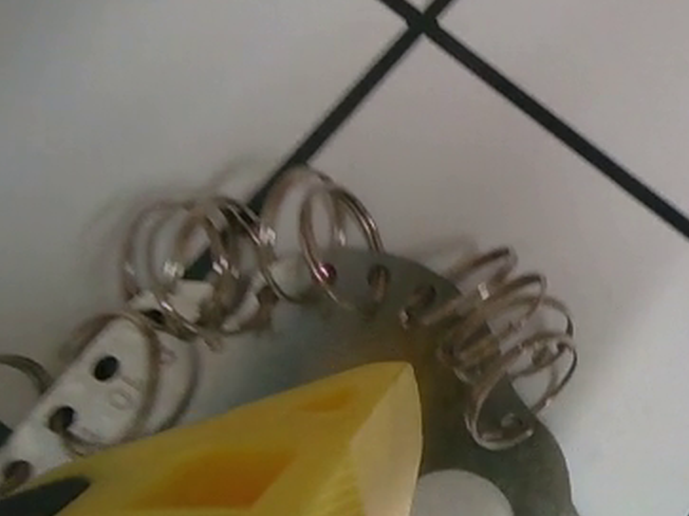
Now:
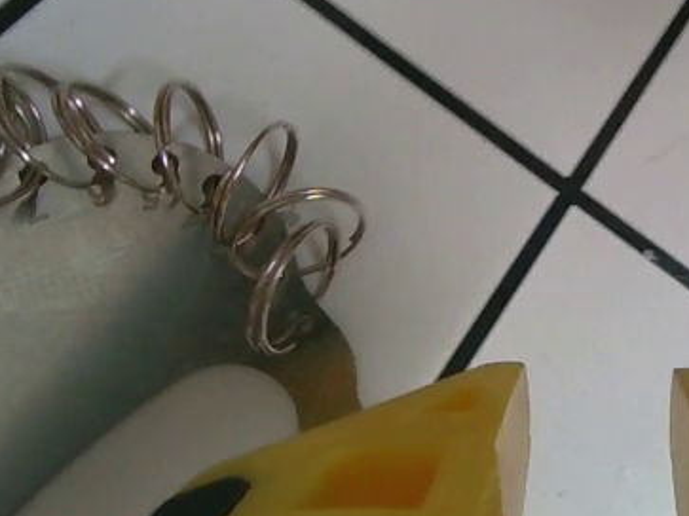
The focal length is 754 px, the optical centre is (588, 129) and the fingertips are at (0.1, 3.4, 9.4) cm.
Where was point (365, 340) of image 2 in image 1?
[585, 459]
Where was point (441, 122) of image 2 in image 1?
[685, 255]
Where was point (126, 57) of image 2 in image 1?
[394, 202]
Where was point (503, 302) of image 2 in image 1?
out of view
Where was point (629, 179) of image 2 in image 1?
out of view
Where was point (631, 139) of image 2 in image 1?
out of view
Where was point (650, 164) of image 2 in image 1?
out of view
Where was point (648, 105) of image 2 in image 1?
out of view
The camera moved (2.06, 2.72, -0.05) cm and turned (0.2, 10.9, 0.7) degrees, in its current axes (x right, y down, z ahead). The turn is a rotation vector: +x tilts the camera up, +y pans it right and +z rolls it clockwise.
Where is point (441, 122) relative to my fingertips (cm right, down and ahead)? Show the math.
Match in image 1: (685, 255)
Lens distortion: small
Without the rotation = (685, 255) rotated by (-0.2, -10.9, -0.7) degrees = (543, 257)
Parallax in y = 257 − 122 = 135 px
Pixels from centre = 257 − 129 = 128 px
Depth = (focal length × move down − pixels from centre × move ahead) ÷ parallax = (754 × 2.72 − 128 × (-0.05)) ÷ 135 = (2050.88 − (-6.4)) ÷ 135 = 2057.28 ÷ 135 = 15.2 cm
Right of the camera = (x − centre x) × depth ÷ focal length = (441 − 588) × 15.2 ÷ 754 = -3.0 cm
Down from the camera = (y − centre y) × depth ÷ focal length = (122 − 129) × 15.2 ÷ 754 = -0.1 cm
From the fingertips = (right, down, depth) − fingertips = (-3.0, -0.1, 15.2) − (0.1, 3.4, 9.4) = (-3.1, -3.5, 5.8) cm
Between the fingers? no
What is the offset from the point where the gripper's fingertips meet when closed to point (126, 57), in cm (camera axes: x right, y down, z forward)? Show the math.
Match in image 1: (394, 202)
Lens distortion: small
Without the rotation = (394, 202) rotated by (-0.2, -10.9, -0.7) degrees = (232, 213)
Parallax in y = 213 − 57 = 156 px
Pixels from centre = 213 − 129 = 84 px
Depth = (focal length × move down − pixels from centre × move ahead) ÷ parallax = (754 × 2.72 − 84 × (-0.05)) ÷ 156 = (2050.88 − (-4.2)) ÷ 156 = 2055.08 ÷ 156 = 13.2 cm
Right of the camera = (x − centre x) × depth ÷ focal length = (126 − 588) × 13.2 ÷ 754 = -8.1 cm
Down from the camera = (y − centre y) × depth ÷ focal length = (57 − 129) × 13.2 ÷ 754 = -1.3 cm
From the fingertips = (right, down, depth) − fingertips = (-8.1, -1.3, 13.2) − (0.1, 3.4, 9.4) = (-8.2, -4.7, 3.8) cm
Between the fingers? no
